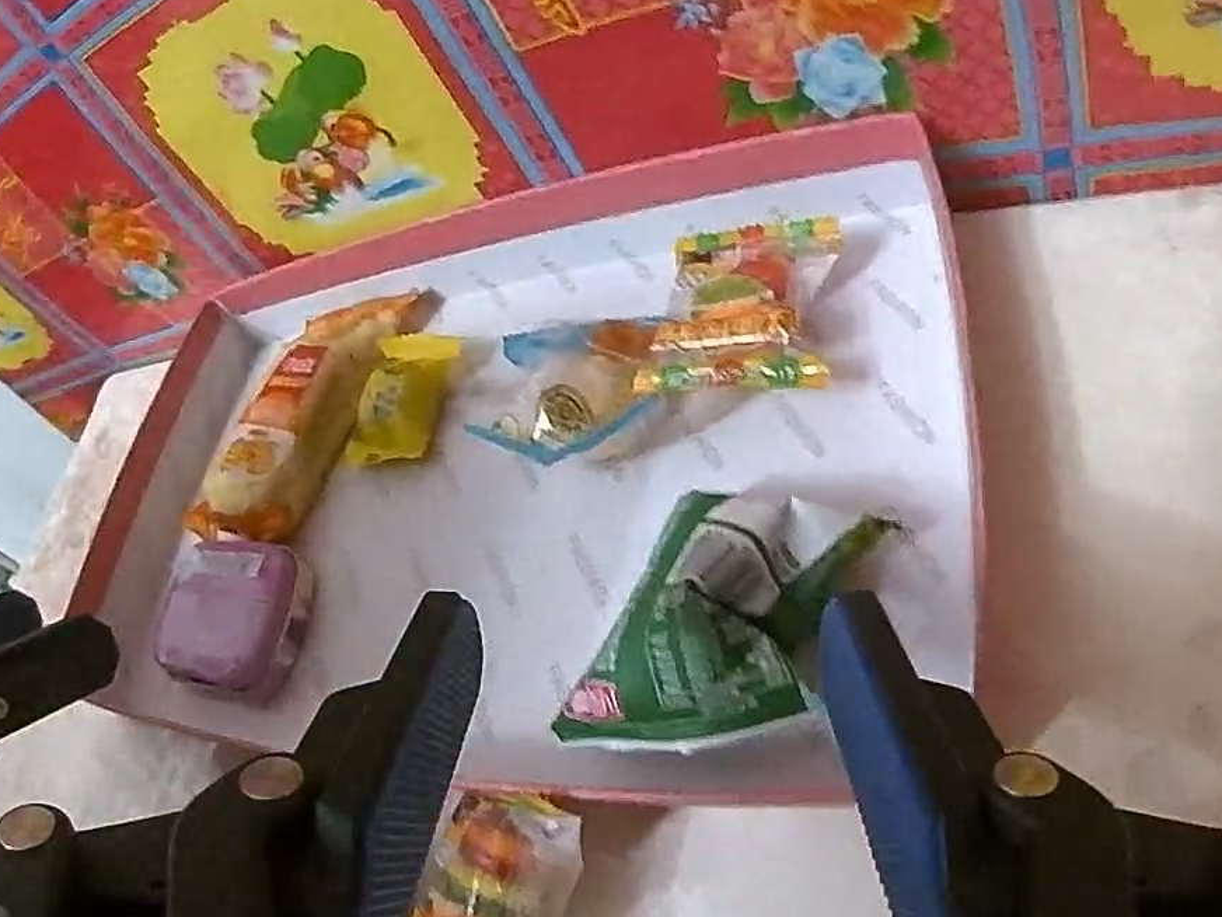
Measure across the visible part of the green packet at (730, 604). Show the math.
Physical span ~ 5.5 cm
Endpoints: (667, 749), (779, 493)
Apparent span = sqrt((779 - 667)**2 + (749 - 493)**2) = 279 px
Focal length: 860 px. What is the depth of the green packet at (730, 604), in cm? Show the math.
Depth = focal length * physical span / apparent span = 860 * 5.5 / 279 = 17.0 cm
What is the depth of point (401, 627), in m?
0.22
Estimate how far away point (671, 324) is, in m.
0.21
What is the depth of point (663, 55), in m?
0.22
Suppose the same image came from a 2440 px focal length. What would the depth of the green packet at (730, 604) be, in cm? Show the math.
Depth = focal length * physical span / apparent span = 2440 * 5.5 / 279 = 48.1 cm
